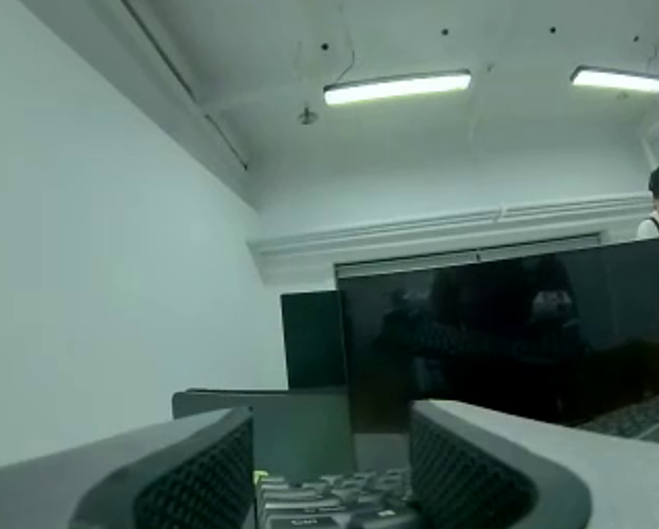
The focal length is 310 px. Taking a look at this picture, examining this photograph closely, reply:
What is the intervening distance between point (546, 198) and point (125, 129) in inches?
159.69

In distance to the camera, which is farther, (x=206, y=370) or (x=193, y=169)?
(x=193, y=169)

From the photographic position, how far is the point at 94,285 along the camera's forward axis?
1291 millimetres

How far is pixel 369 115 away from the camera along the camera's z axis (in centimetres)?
330.2

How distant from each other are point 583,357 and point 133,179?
210.8 cm

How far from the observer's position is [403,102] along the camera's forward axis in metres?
3.13

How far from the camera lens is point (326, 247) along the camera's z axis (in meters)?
3.52

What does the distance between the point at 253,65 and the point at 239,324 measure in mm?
2448

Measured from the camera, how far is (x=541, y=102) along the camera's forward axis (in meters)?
3.01

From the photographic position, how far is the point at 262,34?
2.26 m

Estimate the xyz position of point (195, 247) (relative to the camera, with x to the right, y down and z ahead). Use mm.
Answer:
(-1036, -125, 2311)

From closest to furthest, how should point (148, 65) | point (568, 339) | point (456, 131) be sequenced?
1. point (568, 339)
2. point (148, 65)
3. point (456, 131)

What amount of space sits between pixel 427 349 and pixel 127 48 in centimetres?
269.3

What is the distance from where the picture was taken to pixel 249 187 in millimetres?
3826

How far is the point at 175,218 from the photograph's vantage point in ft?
6.77

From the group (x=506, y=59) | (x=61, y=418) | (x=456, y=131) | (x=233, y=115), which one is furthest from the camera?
(x=456, y=131)

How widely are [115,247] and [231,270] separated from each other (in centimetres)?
143.1

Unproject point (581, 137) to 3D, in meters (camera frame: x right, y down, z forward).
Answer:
(3.214, -1.588, 3.192)

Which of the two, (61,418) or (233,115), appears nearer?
(61,418)

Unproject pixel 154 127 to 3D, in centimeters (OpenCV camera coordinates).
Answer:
(-121.1, -94.2, 188.5)

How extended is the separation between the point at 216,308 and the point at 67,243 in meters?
1.43

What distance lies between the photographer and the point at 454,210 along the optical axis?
10.693 feet

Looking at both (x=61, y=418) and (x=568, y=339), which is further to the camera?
(x=61, y=418)
